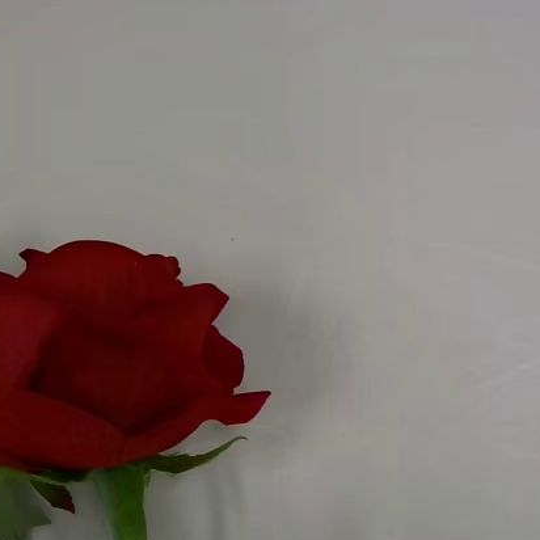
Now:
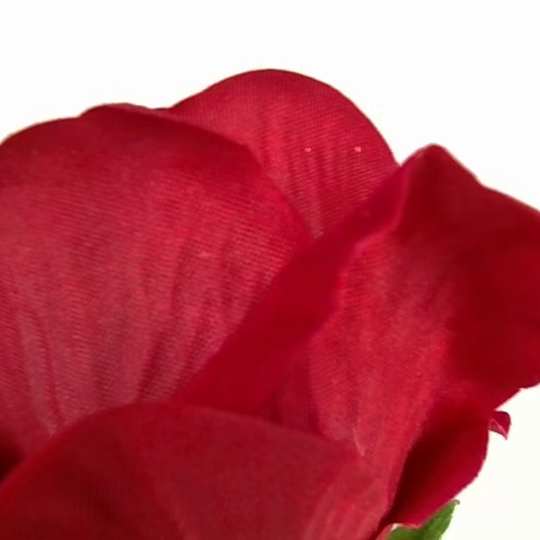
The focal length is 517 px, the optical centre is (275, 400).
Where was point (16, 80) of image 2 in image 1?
[7, 179]
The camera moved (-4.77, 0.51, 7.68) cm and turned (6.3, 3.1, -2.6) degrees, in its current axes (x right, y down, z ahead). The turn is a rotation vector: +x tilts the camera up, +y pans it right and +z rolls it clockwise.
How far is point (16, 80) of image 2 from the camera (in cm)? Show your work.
Same point in image 1: (7, 179)
Lens distortion: small
Without the rotation = (7, 179) rotated by (-6.3, -3.1, 2.6) degrees = (-8, 226)
Parallax in y = 226 - 80 = 146 px
Pixels from centre = 226 - 400 = -174 px
Depth = (focal length · move down - pixels from centre · move ahead) / parallax = (517 · 0.51 - (-174) · 7.68) / 146 = (263.67 - (-1336.32)) / 146 = 1599.99 / 146 = 11.0 cm
